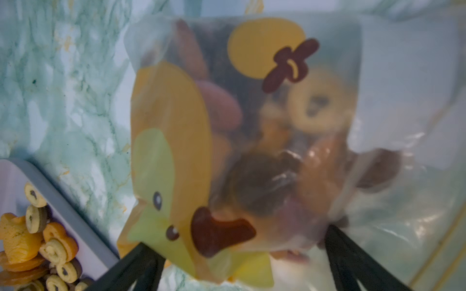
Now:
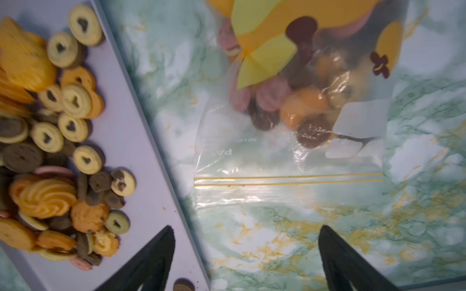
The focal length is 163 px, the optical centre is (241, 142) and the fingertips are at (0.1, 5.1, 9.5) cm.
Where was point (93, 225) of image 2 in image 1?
out of view
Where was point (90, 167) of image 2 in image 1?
out of view
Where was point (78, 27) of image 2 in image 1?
[32, 197]
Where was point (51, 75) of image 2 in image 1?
[34, 242]
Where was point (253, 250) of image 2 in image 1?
out of view
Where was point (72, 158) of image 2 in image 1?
out of view
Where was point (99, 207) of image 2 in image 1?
out of view
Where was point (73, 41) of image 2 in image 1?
[34, 209]
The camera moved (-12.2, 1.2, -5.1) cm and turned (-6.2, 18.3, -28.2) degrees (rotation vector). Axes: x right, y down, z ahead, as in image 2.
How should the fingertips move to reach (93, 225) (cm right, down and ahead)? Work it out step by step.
Same point in image 1: out of view, so can't triangulate
Estimated depth ≈ 18.8 cm
Right of the camera ≈ -17.2 cm
Down from the camera ≈ 9.0 cm
Offset = (right, down, depth) - fingertips = (-17.2, 9.0, 18.8) - (0.1, 5.1, 9.5) = (-17.3, 3.9, 9.3) cm
Between the fingers? no
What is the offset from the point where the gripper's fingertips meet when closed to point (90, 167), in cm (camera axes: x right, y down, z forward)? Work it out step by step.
Same point in image 1: out of view, so can't triangulate
Estimated depth ≈ 17.6 cm
Right of the camera ≈ -16.5 cm
Down from the camera ≈ 2.5 cm
Offset = (right, down, depth) - fingertips = (-16.5, 2.5, 17.6) - (0.1, 5.1, 9.5) = (-16.6, -2.6, 8.1) cm
Between the fingers? no
